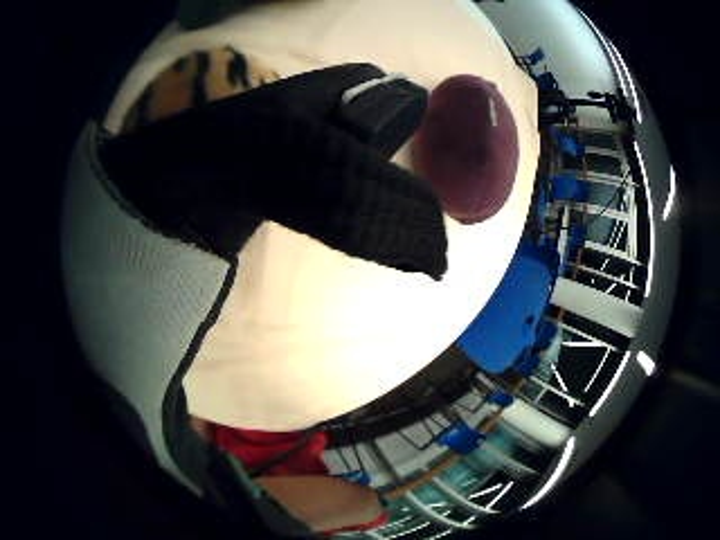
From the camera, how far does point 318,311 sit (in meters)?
0.130

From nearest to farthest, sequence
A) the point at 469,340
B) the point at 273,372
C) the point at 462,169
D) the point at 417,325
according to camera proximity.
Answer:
the point at 462,169
the point at 273,372
the point at 417,325
the point at 469,340

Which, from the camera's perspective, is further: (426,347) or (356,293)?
(426,347)

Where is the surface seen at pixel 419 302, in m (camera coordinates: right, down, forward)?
(0.061, 0.048, 0.184)

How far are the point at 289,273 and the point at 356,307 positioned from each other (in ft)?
0.214

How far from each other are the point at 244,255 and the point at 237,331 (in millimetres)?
63

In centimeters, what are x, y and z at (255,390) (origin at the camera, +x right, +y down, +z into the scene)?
(-11.6, 13.8, 12.8)

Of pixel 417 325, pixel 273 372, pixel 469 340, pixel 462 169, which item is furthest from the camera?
pixel 469 340

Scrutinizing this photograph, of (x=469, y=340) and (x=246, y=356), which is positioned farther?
(x=469, y=340)

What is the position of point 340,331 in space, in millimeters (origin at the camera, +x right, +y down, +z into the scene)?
(-22, 66, 147)

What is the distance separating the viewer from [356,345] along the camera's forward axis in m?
0.162

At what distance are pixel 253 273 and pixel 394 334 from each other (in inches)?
6.18

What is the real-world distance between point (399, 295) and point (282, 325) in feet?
0.359

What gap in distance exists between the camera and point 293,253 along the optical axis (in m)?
0.108

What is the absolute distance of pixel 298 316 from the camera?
0.405 ft

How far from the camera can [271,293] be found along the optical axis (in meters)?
0.108

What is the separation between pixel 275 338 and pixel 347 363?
3.43 inches

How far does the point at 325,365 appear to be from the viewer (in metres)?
0.155

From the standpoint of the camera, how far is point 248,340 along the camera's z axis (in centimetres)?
11.0

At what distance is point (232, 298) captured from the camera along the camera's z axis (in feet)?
0.315

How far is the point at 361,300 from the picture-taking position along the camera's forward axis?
5.71 inches

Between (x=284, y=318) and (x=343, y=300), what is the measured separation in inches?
1.92
